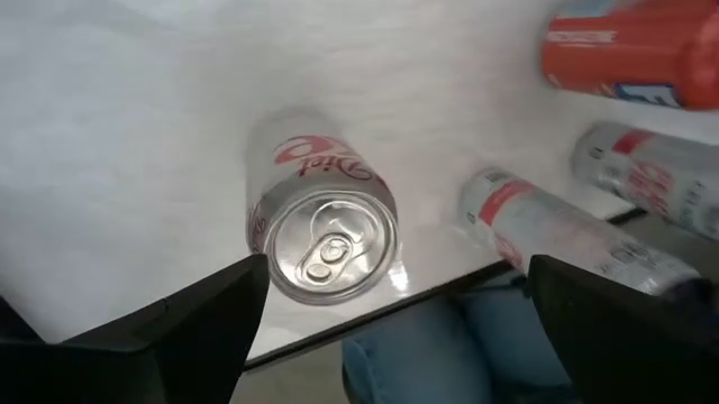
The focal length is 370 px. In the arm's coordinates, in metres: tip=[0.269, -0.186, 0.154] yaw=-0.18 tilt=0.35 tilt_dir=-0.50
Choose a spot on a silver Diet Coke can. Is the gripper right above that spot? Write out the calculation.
Silver Diet Coke can: pixel (326, 242)
Spot straight below the gripper: (363, 223)
Offset right in the picture ≈ -0.014 m
Offset up in the picture ≈ -0.006 m
Picture right, in the arm's axes = (cos(yaw), sin(yaw)) = (cos(-0.18), sin(-0.18)) = (0.984, -0.179)
Picture up, in the arm's axes = (-sin(yaw), cos(yaw)) = (0.179, 0.984)
Move = offset right × picture right + offset up × picture up = -0.014 × (0.984, -0.179) + (-0.006) × (0.179, 0.984) = (-0.015, -0.003) m
Target = tip + move = (0.269, -0.186) + (-0.015, -0.003) = (0.254, -0.189) m
Distance to move = √((-0.015)² + (-0.003)²) = 0.015 m
Lined up (within 0.02 m)? 0.015 < 0.02, so yes
